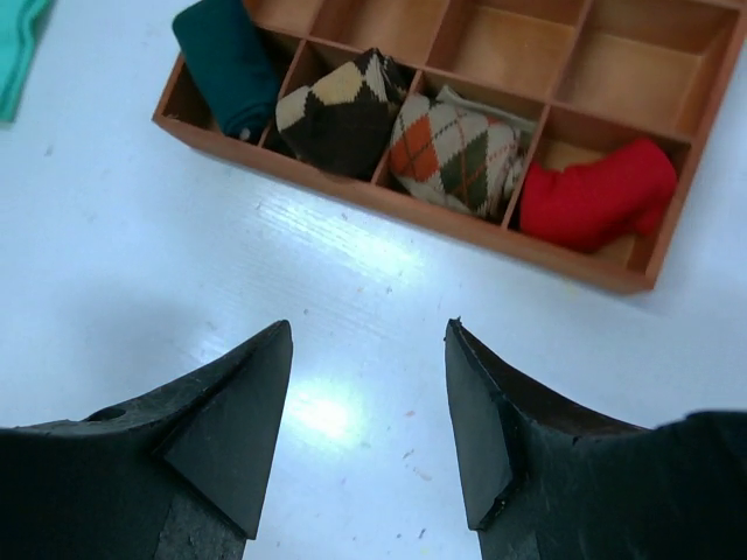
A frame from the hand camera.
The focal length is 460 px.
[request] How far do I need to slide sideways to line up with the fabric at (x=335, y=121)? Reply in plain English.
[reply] To line the gripper up with the fabric at (x=335, y=121), it needs to move 2.5 centimetres left.
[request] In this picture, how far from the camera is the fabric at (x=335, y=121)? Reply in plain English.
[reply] The estimated depth of the fabric at (x=335, y=121) from the camera is 27.9 centimetres.
